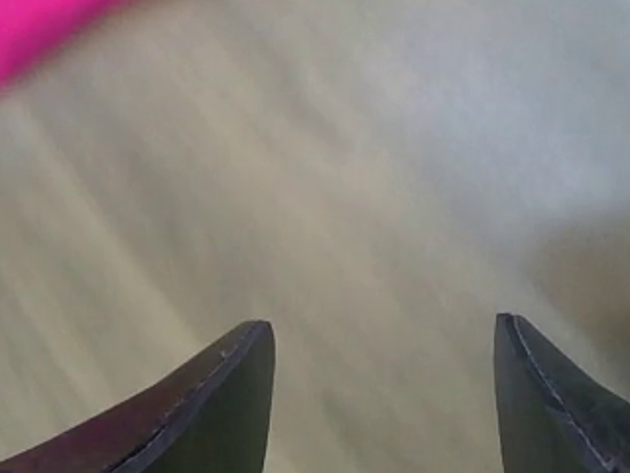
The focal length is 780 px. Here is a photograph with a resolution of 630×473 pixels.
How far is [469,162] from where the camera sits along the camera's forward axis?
18.1 cm

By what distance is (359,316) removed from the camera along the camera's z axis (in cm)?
21.5

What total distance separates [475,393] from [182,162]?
123 mm

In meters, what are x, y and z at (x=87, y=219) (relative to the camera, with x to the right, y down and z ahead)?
(-0.085, -0.006, 0.307)

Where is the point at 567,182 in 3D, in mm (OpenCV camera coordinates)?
(55, -12, 164)

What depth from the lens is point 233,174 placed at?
0.792ft

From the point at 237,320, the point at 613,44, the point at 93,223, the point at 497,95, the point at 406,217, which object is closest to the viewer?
the point at 613,44

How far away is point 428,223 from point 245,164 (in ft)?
0.224

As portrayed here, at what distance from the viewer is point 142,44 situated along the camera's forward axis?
26.1cm

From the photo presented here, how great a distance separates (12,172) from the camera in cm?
34.1

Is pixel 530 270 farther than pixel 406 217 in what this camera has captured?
No

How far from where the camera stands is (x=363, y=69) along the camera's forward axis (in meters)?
0.199

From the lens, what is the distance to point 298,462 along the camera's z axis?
245mm

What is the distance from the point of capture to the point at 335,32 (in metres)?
0.203

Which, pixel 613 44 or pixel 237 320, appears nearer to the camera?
pixel 613 44

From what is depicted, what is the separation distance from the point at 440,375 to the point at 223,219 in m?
0.089

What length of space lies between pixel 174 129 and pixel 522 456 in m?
0.178

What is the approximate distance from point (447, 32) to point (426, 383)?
89 millimetres

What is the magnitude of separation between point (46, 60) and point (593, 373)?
0.232 m

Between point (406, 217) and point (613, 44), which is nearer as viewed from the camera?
point (613, 44)

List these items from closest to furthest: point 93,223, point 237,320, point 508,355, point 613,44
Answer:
point 508,355 → point 613,44 → point 237,320 → point 93,223

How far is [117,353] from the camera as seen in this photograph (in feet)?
1.014

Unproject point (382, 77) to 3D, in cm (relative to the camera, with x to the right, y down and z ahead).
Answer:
(1.7, -4.0, 19.5)
